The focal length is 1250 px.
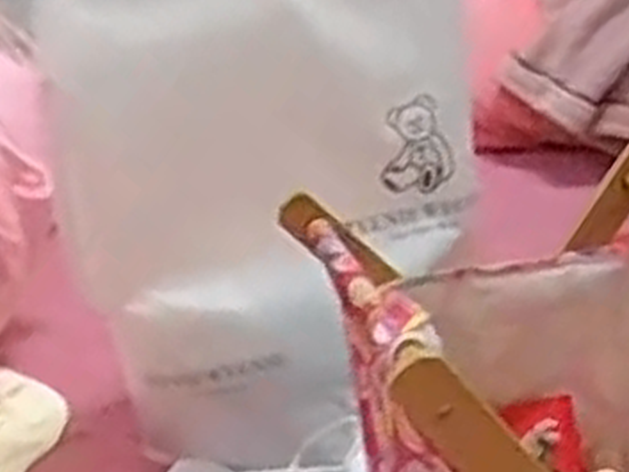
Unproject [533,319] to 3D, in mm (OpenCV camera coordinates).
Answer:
(125, 48, 708)

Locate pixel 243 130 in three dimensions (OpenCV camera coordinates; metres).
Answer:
(-0.047, -0.070, 0.860)

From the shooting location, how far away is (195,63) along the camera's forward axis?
84.6 cm

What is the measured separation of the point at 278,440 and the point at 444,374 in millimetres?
455

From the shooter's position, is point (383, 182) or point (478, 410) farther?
point (383, 182)

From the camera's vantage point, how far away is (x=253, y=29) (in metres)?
0.838

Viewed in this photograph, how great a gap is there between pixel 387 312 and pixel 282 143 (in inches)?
14.93

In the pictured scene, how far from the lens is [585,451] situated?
2.270 feet

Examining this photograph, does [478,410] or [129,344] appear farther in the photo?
[129,344]

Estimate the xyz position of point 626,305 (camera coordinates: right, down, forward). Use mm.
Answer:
(173, 38, 680)

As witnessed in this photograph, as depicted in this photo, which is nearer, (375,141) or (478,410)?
(478,410)

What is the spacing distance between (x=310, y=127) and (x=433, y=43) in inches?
4.39

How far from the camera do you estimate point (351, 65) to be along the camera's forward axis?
84.9 cm

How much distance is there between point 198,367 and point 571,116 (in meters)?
0.689

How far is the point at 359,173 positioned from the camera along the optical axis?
0.875 meters

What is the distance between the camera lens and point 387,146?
879mm

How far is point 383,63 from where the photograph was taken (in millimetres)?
861

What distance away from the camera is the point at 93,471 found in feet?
2.936

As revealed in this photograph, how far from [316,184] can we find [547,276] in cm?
23.1

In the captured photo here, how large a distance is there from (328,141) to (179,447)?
0.238 meters

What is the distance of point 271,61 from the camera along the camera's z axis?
841 millimetres
